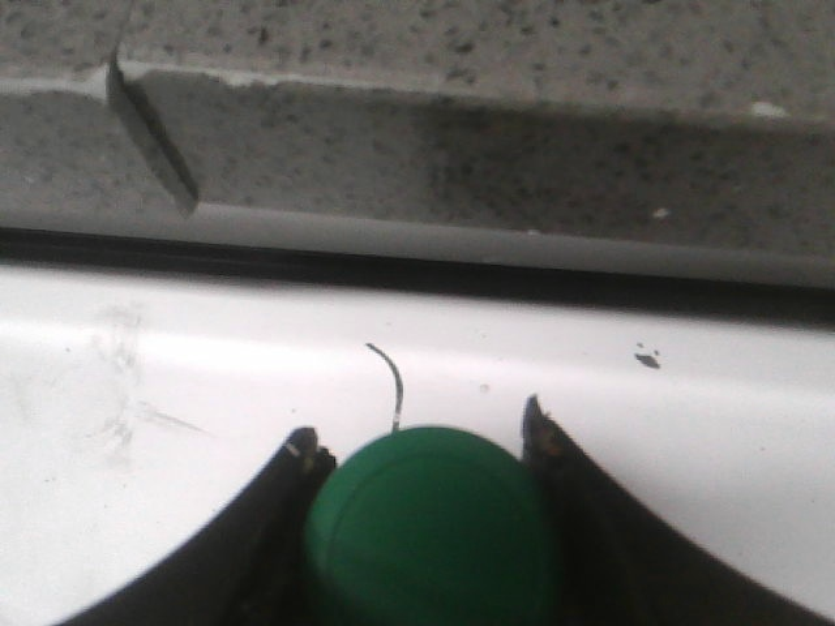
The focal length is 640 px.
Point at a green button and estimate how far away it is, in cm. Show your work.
Position in the image: (427, 531)
Opposite edges: (305, 526), (551, 526)
Apparent size = 551 − 305 = 246 px
Actual size ≈ 3.4 cm
Depth = focal length × actual size / apparent size = 640 × 3.4 / 246 = 8.8 cm
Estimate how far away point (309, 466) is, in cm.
9.8
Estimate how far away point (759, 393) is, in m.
0.176
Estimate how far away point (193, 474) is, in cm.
16.8
